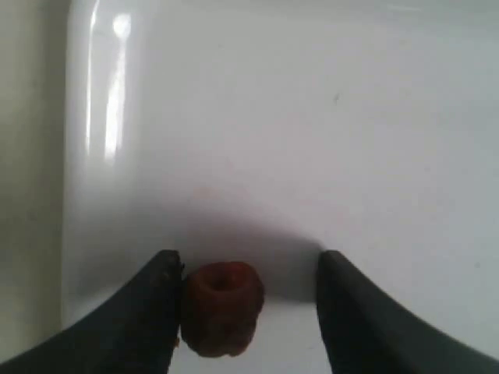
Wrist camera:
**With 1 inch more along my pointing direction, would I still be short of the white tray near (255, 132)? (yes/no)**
No.

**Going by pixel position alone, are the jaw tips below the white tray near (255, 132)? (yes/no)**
Yes.

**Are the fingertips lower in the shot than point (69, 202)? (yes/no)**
Yes.

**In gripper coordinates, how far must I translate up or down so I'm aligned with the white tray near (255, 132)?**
4.4 cm up.

